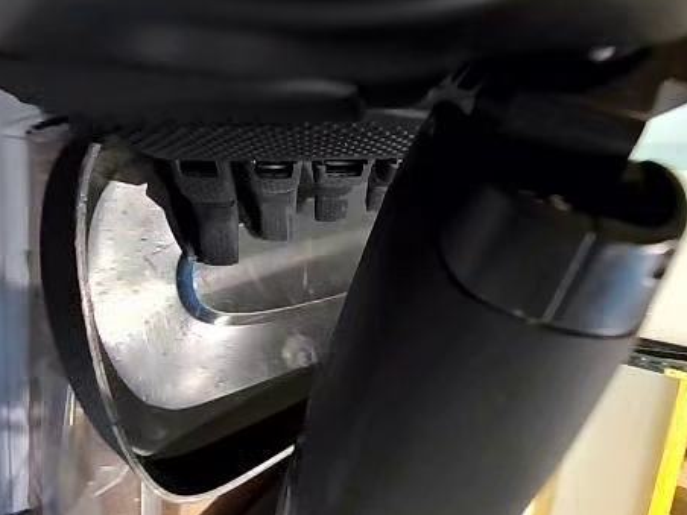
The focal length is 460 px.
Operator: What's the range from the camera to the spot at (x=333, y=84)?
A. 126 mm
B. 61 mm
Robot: B
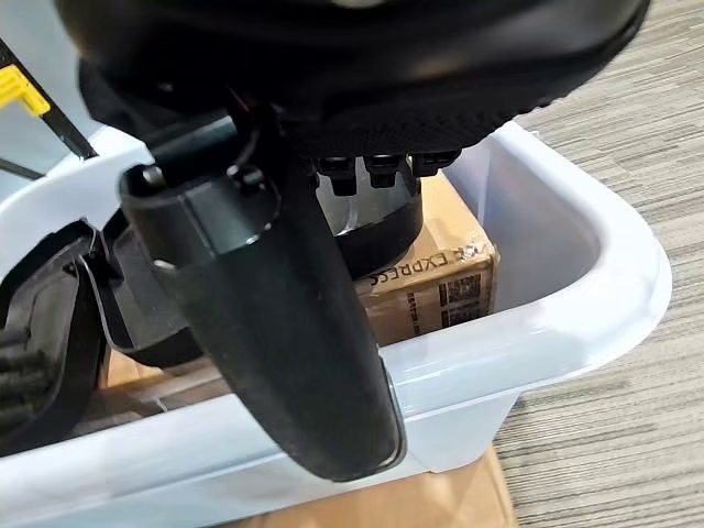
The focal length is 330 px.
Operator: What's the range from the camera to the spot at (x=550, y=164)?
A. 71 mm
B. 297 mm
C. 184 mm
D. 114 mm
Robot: C
